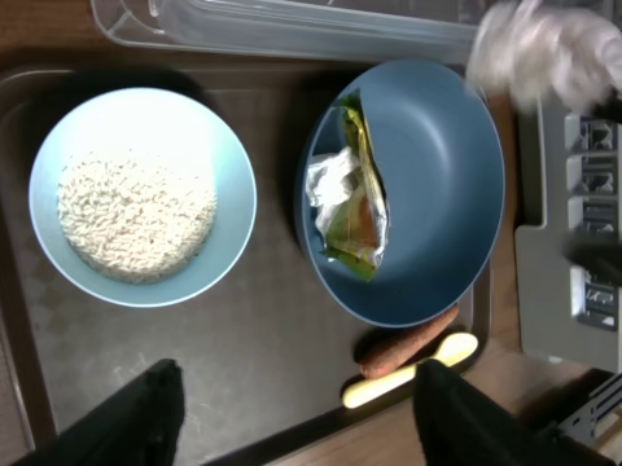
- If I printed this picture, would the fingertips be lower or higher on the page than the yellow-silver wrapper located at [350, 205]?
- The fingertips are lower in the picture.
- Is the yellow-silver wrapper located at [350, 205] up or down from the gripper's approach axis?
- It's down.
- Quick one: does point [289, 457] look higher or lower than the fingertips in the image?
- In the image, point [289, 457] appears lower than the fingertips.
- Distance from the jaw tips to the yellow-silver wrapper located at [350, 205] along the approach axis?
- 217 mm ahead.
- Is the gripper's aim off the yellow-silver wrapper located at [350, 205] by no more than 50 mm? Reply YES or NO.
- NO
